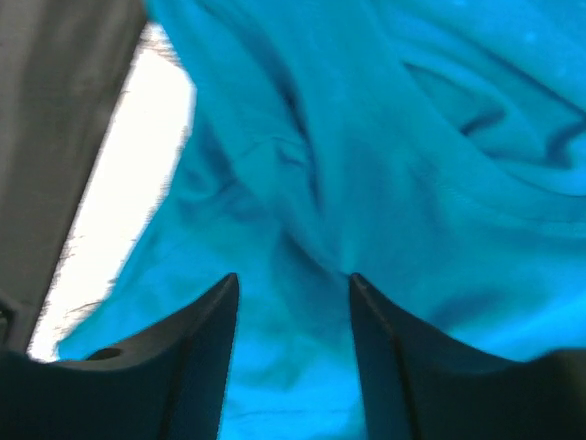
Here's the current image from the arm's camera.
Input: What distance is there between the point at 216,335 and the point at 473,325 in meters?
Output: About 0.120 m apart.
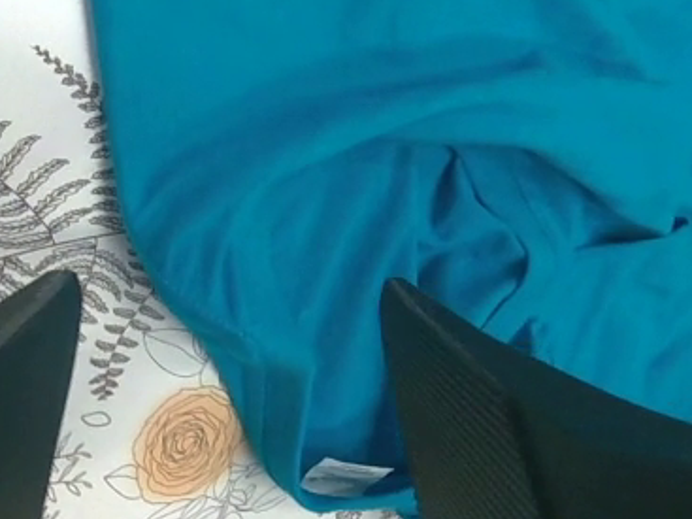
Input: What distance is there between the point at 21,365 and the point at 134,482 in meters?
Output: About 0.127 m apart.
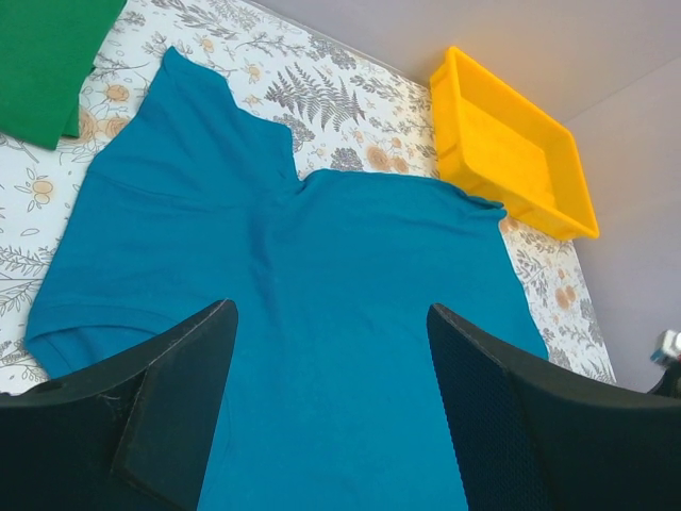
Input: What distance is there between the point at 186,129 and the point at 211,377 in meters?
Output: About 0.345 m apart.
